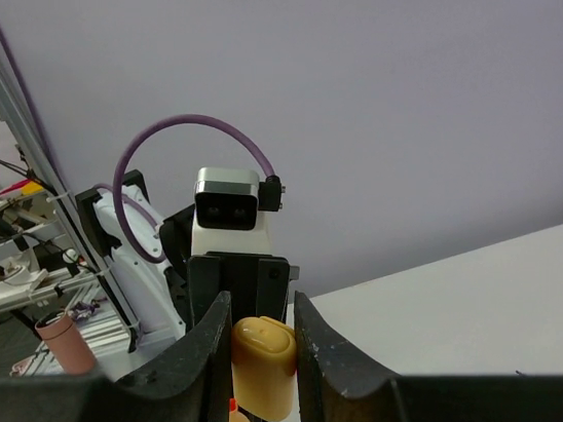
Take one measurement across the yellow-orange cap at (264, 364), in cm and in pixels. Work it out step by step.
True size: about 3.5 cm
Edges: (264, 316), (264, 420)
Size in the image = 420 - 316 = 104 px
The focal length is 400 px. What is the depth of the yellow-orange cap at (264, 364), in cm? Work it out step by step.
Distance = focal length * true size / size in the image = 400 * 3.5 / 104 = 13.5 cm
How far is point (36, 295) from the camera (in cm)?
126.8
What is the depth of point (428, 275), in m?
0.78
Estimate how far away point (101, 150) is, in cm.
74.8
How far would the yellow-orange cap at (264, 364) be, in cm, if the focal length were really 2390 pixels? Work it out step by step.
Distance = focal length * true size / size in the image = 2390 * 3.5 / 104 = 80.4 cm
